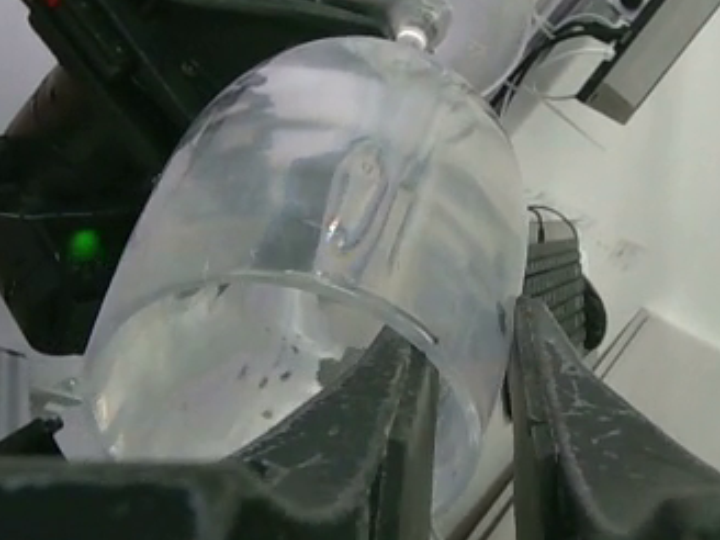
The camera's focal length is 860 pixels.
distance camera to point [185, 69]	29.3 centimeters
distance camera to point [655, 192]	121.1 centimeters
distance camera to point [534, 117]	104.1 centimeters
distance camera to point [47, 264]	39.3 centimeters
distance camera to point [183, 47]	29.1 centimeters
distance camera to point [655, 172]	118.9 centimeters
